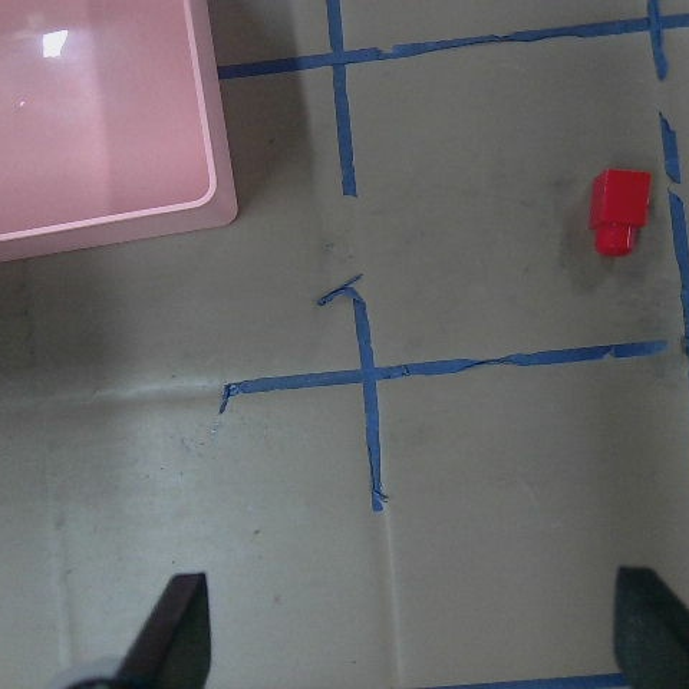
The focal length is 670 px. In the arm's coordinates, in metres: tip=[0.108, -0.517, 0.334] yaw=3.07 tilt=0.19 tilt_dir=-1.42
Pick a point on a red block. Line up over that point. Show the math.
Red block: at (619, 190)
Where the gripper would land: (397, 457)
Gap right in the image ≈ 0.156 m
Gap up in the image ≈ 0.185 m
Image right, in the arm's axes = (cos(yaw), sin(yaw)) = (cos(3.07), sin(3.07)) = (-0.997, 0.072)
Image up, in the arm's axes = (-sin(yaw), cos(yaw)) = (-0.072, -0.997)
Move = gap right * image right + gap up * image up = 0.156 * (-0.997, 0.072) + 0.185 * (-0.072, -0.997) = (-0.169, -0.173) m
Goal = tip + move = (0.108, -0.517) + (-0.169, -0.173) = (-0.061, -0.690) m
Length of the move = sqrt((-0.169)^2 + (-0.173)^2) = 0.242 m
Lined up before the move (within 0.02 m)? 0.242 >= 0.02, so no
